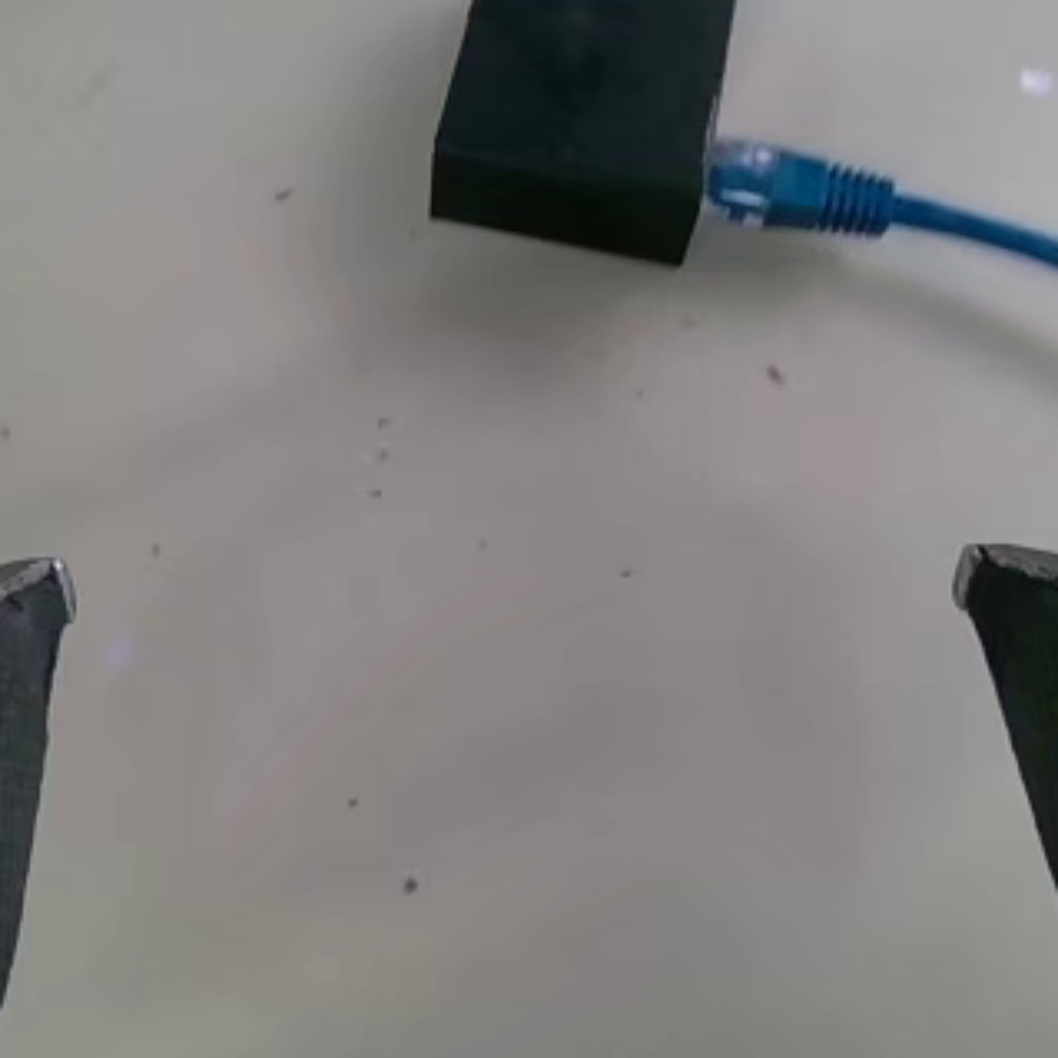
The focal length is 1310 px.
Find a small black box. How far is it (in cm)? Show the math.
Location: (578, 117)
Edge pixels: (460, 64), (714, 111)
Size in the image = √((714 − 460)² + (111 − 64)²) = 258 px
True size ≈ 4.1 cm
Distance = focal length × true size ÷ size in the image = 1310 × 4.1 ÷ 258 = 20.8 cm
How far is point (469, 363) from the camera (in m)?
0.199
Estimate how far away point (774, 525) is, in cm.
18.6
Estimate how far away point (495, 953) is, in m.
0.157
